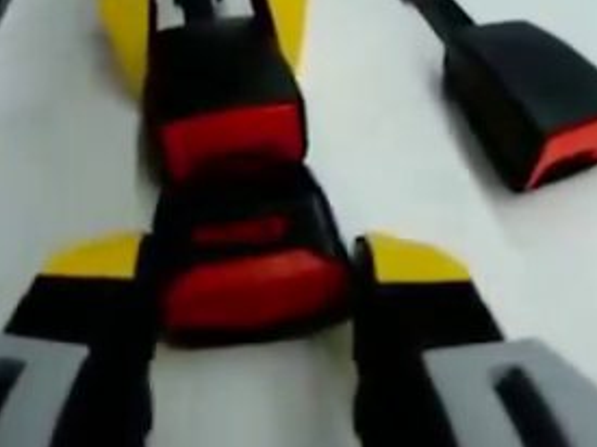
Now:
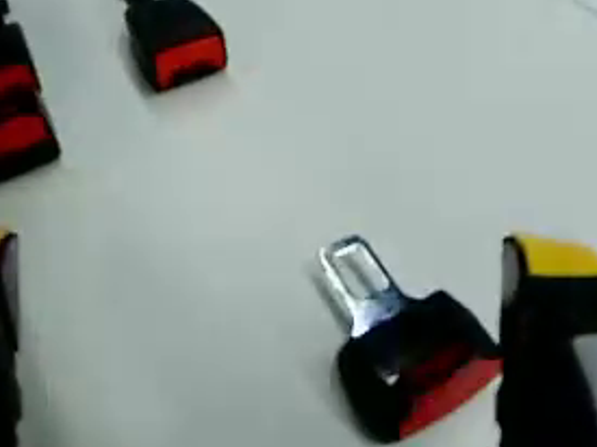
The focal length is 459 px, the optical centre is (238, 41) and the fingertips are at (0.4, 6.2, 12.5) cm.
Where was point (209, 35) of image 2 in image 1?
out of view
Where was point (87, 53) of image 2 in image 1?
[373, 91]
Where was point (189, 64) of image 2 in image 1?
[575, 152]
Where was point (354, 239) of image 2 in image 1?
out of view
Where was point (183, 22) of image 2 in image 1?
[581, 87]
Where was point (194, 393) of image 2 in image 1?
out of view
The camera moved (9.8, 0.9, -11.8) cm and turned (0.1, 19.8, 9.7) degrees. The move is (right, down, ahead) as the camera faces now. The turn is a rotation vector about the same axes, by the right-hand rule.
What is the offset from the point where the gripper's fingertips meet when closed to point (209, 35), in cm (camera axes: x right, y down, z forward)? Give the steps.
In image 1: out of view, so can't triangulate
Depth by eye ≈ 26.5 cm
Right of the camera = (x - centre x) · depth / focal length = (209 - 238) · 26.5 / 459 = -1.7 cm
Down from the camera = (y - centre y) · depth / focal length = (35 - 41) · 26.5 / 459 = -0.3 cm
Offset = (right, down, depth) - fingertips = (-1.7, -0.3, 26.5) - (0.4, 6.2, 12.5) = (-2.1, -6.5, 14.0) cm
Between the fingers? no
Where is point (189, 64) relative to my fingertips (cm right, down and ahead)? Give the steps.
In image 1: (575, 152)
Lens distortion: too large to triangulate
Depth by eye ≈ 26.6 cm
Right of the camera = (x - centre x) · depth / focal length = (189 - 238) · 26.6 / 459 = -2.8 cm
Down from the camera = (y - centre y) · depth / focal length = (64 - 41) · 26.6 / 459 = 1.3 cm
Offset = (right, down, depth) - fingertips = (-2.8, 1.3, 26.6) - (0.4, 6.2, 12.5) = (-3.2, -4.9, 14.1) cm
Between the fingers? no
